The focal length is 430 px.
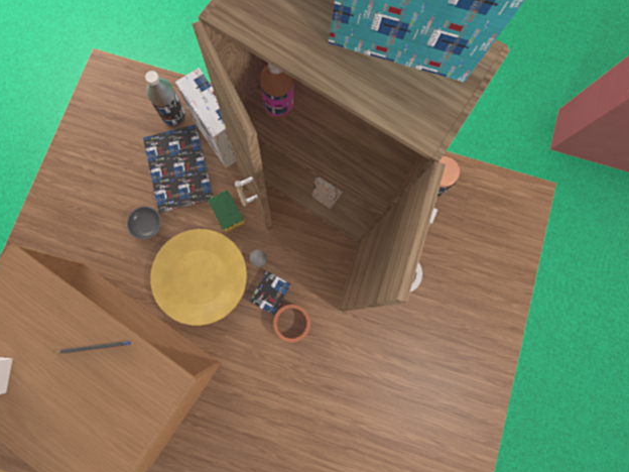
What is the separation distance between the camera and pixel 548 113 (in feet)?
7.53

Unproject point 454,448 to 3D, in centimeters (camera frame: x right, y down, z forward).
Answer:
(34.0, 52.3, 108.6)

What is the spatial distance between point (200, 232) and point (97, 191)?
322mm

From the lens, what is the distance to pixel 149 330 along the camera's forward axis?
3.552 ft

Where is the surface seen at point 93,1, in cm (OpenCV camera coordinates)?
(-121.8, -128.7, 227.2)

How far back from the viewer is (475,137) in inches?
88.48

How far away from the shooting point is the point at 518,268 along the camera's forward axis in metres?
1.18

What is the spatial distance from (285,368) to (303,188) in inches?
18.91

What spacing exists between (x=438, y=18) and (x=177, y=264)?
2.853 ft

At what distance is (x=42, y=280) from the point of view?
2.641 ft

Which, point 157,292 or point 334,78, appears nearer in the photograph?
point 334,78

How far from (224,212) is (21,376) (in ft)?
1.89

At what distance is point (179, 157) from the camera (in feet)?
3.84

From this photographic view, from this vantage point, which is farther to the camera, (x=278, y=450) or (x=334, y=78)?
(x=278, y=450)

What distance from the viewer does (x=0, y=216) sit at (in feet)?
6.62

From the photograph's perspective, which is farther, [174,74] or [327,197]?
[174,74]

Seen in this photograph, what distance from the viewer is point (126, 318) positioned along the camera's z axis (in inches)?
42.69
